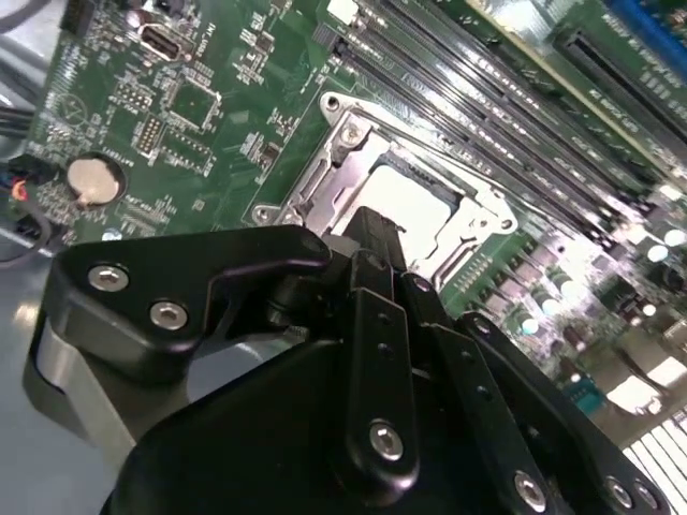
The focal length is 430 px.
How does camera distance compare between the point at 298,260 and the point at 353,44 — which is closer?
the point at 298,260

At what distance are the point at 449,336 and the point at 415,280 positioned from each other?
1.20 inches

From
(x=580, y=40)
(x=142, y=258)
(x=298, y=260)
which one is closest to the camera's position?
(x=142, y=258)

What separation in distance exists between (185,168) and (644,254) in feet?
0.71

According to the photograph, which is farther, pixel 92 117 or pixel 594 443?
pixel 92 117

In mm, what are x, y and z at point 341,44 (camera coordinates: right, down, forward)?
(0, -76, 153)

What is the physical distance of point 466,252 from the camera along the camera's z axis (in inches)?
7.73

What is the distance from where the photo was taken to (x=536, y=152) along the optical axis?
0.585ft

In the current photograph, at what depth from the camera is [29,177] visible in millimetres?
166

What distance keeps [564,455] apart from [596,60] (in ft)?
0.47

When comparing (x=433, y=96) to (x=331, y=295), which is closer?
(x=331, y=295)

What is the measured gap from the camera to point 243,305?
0.10 m

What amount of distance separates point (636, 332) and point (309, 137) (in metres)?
0.20

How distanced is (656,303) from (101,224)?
27.5 cm

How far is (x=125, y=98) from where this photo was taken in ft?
0.55

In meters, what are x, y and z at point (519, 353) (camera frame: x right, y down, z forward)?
(0.047, 0.026, 0.112)

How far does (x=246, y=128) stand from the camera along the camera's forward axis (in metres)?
0.17

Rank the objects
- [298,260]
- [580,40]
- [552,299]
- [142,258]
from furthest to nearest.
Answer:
[552,299] → [580,40] → [298,260] → [142,258]

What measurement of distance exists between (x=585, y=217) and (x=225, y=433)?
188mm

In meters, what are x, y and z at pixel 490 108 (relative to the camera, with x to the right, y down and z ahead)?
(0.059, -0.059, 0.170)

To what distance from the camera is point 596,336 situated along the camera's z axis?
0.747 feet

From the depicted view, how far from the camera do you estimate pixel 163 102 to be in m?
0.17

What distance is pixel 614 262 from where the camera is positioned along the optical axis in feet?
0.68
